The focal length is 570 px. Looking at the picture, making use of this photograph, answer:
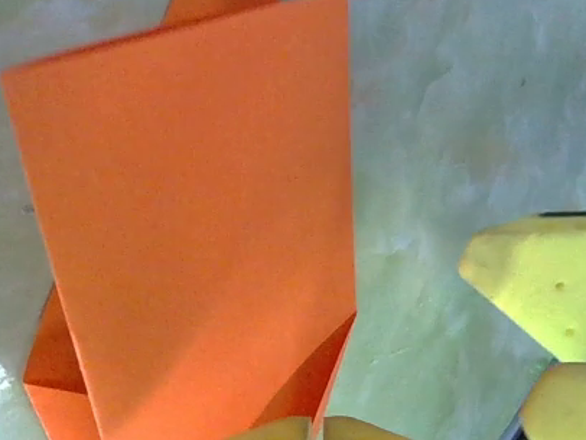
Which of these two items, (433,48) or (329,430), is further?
(433,48)

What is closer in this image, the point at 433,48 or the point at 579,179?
the point at 433,48

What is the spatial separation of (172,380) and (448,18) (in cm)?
15.2

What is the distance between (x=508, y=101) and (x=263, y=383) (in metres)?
0.171

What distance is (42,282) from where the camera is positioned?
10.6cm

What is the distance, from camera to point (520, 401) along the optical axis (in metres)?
0.336

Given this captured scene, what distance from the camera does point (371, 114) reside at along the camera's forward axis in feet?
0.567

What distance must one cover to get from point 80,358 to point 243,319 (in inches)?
1.63

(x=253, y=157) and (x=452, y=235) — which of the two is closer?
(x=253, y=157)

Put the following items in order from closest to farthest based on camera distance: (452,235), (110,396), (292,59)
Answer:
(110,396), (292,59), (452,235)

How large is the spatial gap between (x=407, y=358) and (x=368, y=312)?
4.0 cm

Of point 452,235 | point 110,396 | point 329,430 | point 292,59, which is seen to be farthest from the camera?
point 452,235

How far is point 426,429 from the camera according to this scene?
0.795ft

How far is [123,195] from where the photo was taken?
0.103 meters

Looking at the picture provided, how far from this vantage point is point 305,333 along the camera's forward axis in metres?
0.158

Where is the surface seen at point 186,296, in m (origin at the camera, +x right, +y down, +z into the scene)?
(-0.022, 0.016, 0.119)

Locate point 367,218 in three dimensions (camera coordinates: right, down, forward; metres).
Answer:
(0.024, 0.000, 0.181)

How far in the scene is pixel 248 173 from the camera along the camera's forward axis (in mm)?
127

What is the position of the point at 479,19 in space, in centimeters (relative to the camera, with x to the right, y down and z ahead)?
(7.1, -7.6, 21.4)

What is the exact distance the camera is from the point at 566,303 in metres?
0.184

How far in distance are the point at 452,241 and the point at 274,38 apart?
134 mm

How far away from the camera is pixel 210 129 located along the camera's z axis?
0.115 metres

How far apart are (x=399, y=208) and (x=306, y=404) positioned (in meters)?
0.073
